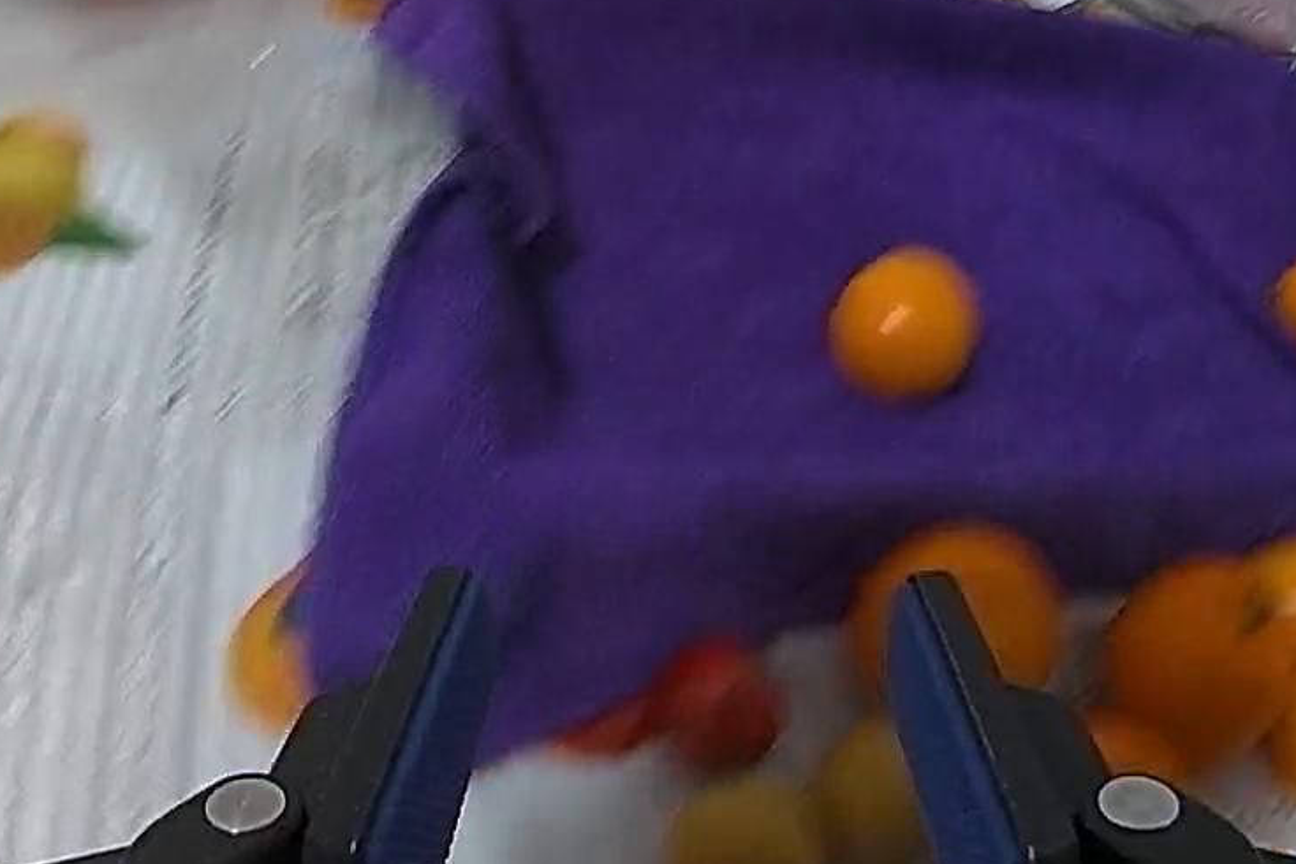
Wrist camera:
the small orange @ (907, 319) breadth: 3.5 cm
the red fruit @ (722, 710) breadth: 2.0 cm
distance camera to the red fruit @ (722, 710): 17.8 cm
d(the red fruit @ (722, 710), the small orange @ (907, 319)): 10.2 cm
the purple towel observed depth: 24.1 cm
